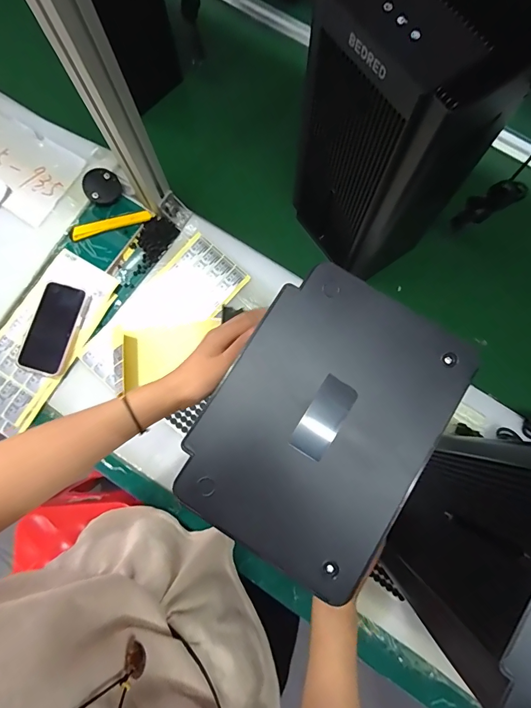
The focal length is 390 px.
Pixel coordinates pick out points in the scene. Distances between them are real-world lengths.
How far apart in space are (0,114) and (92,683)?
0.879 metres

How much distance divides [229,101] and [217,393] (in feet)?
2.186

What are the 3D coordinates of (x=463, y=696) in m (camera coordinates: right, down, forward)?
(0.280, 0.482, 0.535)

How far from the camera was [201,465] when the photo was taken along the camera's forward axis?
10.01 inches

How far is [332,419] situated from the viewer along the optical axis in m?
0.262

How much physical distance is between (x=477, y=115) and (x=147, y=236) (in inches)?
19.82

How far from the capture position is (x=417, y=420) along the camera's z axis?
0.843 feet

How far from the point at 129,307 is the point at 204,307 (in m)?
0.124

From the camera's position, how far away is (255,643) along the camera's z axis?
431mm

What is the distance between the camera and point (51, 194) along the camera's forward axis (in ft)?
2.226

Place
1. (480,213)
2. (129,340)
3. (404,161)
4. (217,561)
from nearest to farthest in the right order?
(404,161) → (217,561) → (480,213) → (129,340)

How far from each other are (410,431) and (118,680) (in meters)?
0.244

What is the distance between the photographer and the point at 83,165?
675mm

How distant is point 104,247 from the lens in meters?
0.663

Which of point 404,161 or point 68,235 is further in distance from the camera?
point 68,235

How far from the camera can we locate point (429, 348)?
0.263m

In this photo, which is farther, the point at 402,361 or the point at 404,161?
the point at 404,161

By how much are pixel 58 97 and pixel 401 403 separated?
4.564ft

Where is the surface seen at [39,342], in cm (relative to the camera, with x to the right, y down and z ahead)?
(-36.1, -1.8, 62.9)

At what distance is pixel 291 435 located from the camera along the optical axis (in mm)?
261

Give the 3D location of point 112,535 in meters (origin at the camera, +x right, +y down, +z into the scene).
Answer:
(-0.185, 0.221, 0.472)

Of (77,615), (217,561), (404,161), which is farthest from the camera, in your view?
(217,561)

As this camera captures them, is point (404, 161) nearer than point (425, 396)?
No
